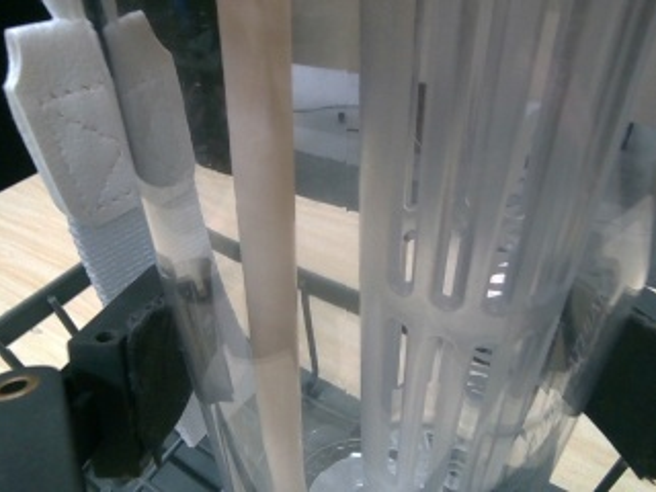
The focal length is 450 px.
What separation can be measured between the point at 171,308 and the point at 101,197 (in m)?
0.026

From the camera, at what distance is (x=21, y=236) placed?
1.171 ft

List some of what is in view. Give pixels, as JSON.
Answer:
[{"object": "bottle", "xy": [472, 255]}, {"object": "white strap", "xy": [85, 154]}]

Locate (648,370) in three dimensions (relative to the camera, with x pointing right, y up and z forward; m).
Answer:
(0.050, -0.019, 0.068)

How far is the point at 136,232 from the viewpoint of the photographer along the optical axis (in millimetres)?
91

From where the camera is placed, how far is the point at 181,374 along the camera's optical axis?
8.3 centimetres

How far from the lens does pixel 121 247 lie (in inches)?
3.58

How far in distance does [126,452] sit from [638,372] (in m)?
0.082

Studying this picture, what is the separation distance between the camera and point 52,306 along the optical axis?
0.157 meters

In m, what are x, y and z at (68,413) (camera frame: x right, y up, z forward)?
(-0.033, -0.021, 0.057)

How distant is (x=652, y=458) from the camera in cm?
6.8

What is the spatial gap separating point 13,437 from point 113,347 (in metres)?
0.015

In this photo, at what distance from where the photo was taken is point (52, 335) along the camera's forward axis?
27.7cm

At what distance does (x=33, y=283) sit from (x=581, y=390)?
1.128 ft

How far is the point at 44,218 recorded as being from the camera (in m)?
0.376
